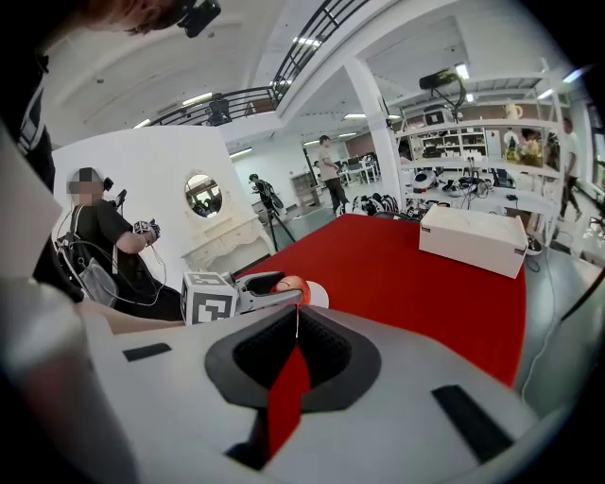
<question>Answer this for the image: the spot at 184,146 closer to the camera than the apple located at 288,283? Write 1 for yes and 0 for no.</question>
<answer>0</answer>
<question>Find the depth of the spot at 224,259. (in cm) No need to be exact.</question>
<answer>169 centimeters.</answer>
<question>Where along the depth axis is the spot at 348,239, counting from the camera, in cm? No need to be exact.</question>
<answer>49 centimeters.</answer>
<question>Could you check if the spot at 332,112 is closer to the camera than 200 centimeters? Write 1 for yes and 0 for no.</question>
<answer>0</answer>
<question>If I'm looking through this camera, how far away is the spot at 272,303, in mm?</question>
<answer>226 millimeters.</answer>
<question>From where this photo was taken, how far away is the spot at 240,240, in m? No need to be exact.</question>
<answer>1.54 meters.</answer>
